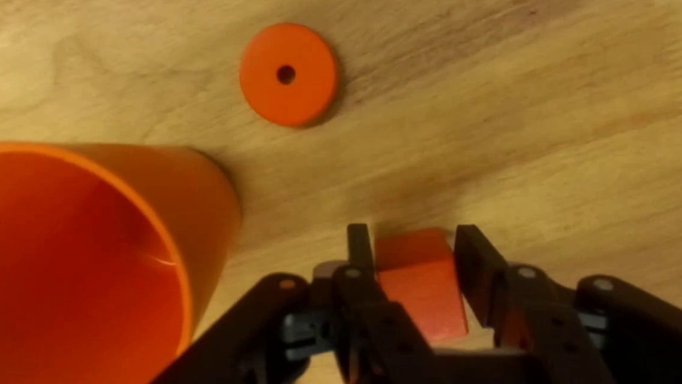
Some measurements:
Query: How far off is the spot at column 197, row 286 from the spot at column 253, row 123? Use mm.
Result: Looks like 86 millimetres.
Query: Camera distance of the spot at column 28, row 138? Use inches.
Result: 7.3 inches.
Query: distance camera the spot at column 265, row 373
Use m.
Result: Maybe 0.102 metres.
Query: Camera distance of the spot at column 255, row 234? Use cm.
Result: That's 18.9 centimetres.
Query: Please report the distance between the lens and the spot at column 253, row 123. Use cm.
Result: The camera is 17.8 centimetres from the spot at column 253, row 123.
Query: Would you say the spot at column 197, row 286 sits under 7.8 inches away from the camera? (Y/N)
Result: Y
